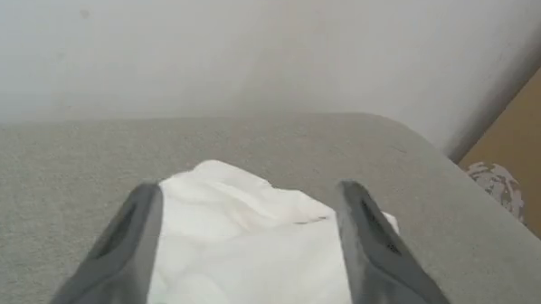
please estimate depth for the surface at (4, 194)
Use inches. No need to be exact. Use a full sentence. The surface at (4, 194) has a depth from the camera of 10 in.
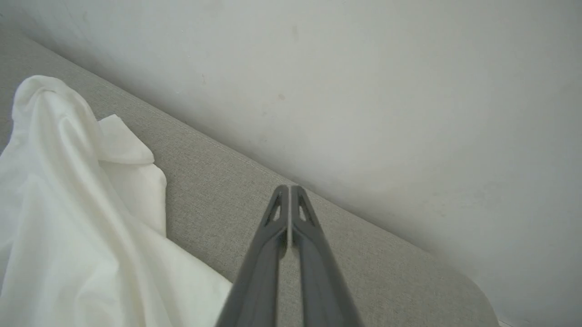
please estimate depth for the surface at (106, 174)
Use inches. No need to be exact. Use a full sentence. The surface at (106, 174) has a depth from the camera of 8 in.
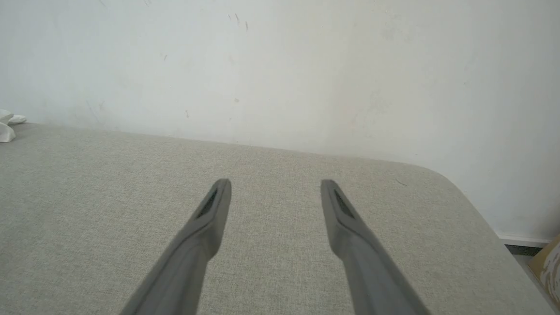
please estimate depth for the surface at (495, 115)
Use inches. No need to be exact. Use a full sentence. The surface at (495, 115) has a depth from the camera of 19 in.
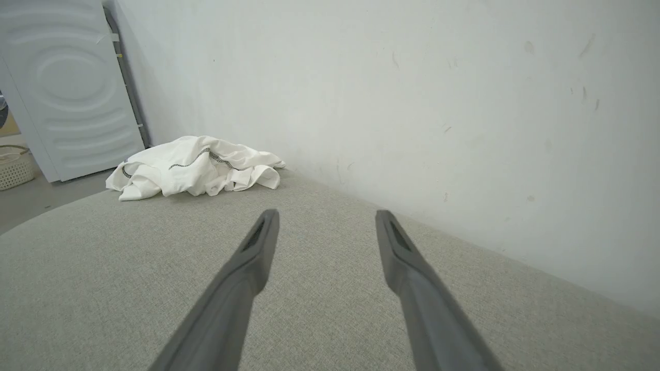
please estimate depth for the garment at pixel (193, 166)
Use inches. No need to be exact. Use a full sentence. The garment at pixel (193, 166) has a depth from the camera of 16 in.
